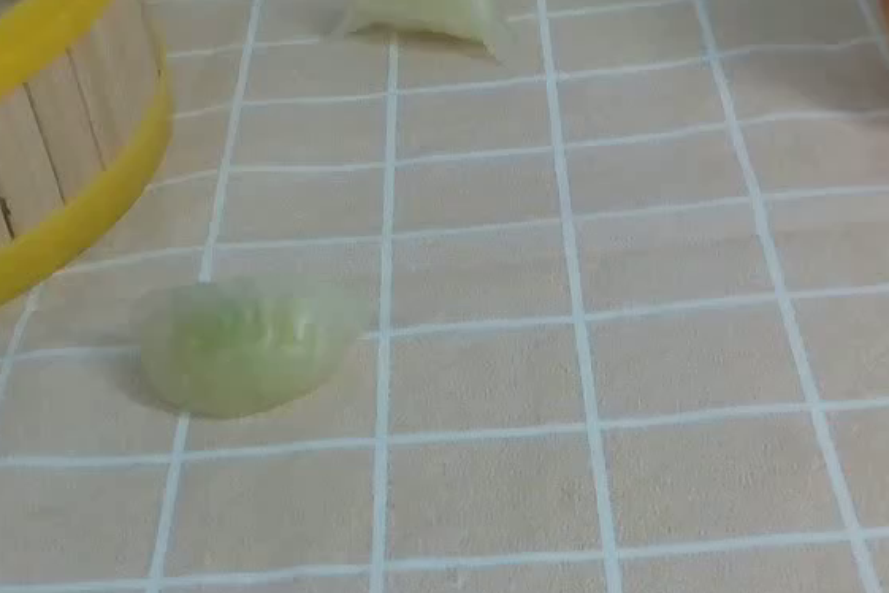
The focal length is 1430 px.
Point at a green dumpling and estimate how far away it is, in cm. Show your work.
Position in the image: (244, 338)
Opposite edges: (141, 356), (358, 339)
Span in pixels = sqrt((358 - 141)^2 + (356 - 339)^2) = 218 px
True span: about 5.4 cm
Depth = focal length * true span / span in pixels = 1430 * 5.4 / 218 = 35.4 cm
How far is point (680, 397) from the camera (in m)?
0.32
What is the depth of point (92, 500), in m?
0.33
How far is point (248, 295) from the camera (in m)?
0.36
